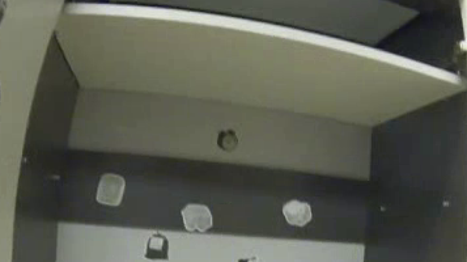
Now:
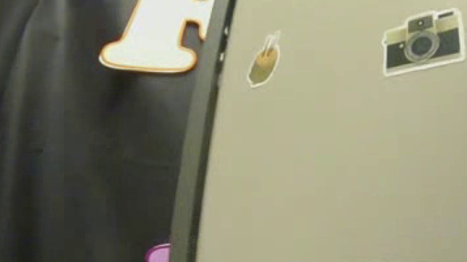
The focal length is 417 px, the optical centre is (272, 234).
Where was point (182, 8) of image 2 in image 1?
out of view
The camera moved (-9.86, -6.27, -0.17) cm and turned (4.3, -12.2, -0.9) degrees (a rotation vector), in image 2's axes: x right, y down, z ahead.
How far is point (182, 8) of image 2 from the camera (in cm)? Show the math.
Same point in image 1: out of view, so can't triangulate
Estimated depth: about 64.1 cm
